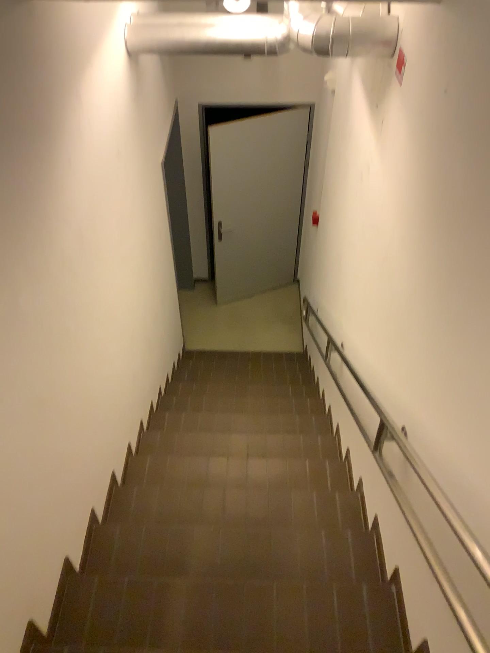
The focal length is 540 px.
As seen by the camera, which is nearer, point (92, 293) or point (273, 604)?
point (273, 604)

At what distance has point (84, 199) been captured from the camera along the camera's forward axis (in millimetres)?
2109

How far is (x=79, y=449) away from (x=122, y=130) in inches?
63.5

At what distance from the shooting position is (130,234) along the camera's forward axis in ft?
9.61

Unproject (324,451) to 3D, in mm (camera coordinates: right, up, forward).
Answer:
(472, -777, 3182)

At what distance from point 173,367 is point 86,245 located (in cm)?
259

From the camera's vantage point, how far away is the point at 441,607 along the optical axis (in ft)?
4.80

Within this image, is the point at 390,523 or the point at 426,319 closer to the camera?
the point at 426,319

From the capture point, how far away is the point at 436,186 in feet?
5.02

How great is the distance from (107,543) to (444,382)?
58.9 inches

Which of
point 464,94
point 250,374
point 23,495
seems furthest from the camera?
point 250,374

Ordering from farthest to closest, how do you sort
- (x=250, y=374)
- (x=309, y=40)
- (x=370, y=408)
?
(x=250, y=374) > (x=370, y=408) > (x=309, y=40)

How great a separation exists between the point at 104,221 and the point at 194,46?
101 centimetres

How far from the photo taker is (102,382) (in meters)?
2.40

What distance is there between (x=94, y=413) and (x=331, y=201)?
85.2 inches

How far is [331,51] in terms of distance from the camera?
2.10 m

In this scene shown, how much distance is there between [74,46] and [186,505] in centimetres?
195

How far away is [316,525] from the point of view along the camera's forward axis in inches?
90.4

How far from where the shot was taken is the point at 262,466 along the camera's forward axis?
9.65ft

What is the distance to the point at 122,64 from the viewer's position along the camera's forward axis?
274 centimetres

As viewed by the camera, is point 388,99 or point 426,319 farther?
point 388,99

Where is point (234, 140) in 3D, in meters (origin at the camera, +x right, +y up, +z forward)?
(-0.08, 1.53, 4.61)

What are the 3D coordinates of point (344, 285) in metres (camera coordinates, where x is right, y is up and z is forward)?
(0.57, 0.19, 3.07)
